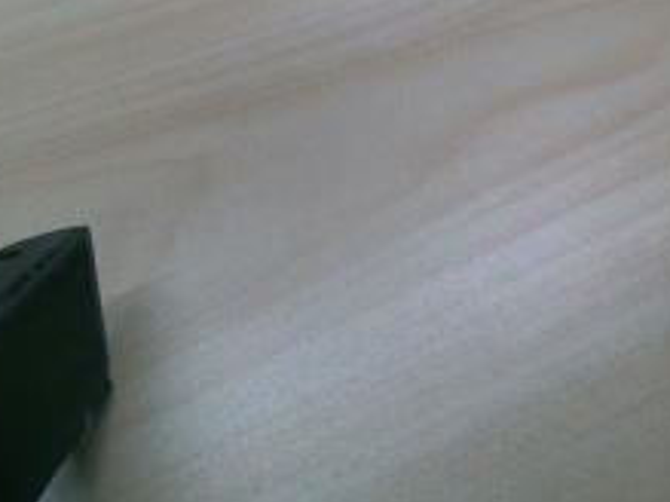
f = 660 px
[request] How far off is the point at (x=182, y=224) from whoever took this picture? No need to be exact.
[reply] Approximately 12 centimetres
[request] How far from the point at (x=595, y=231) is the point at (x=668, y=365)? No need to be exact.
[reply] Approximately 3 centimetres
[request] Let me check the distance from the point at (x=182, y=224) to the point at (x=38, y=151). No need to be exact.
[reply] Approximately 3 centimetres
